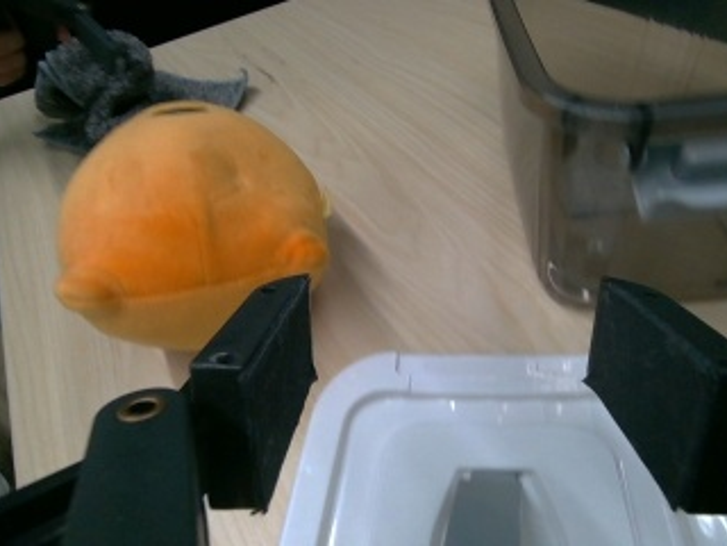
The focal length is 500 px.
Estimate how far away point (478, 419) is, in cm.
22.9
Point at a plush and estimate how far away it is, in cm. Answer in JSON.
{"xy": [194, 210], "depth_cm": 20.8}
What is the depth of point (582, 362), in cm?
24.0
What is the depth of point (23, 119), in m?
0.497
